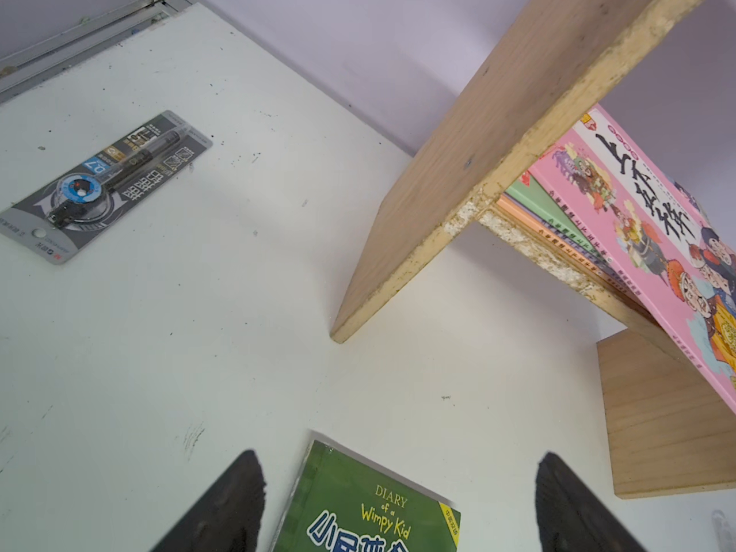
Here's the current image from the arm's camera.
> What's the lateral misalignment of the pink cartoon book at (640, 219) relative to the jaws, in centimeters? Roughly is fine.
17cm to the right
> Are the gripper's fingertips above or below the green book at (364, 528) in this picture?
above
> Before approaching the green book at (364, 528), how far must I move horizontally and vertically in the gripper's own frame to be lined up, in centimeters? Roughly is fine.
3cm to the left and 23cm down
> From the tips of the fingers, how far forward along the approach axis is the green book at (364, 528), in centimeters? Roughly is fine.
11cm
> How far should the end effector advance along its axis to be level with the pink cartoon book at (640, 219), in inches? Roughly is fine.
8in
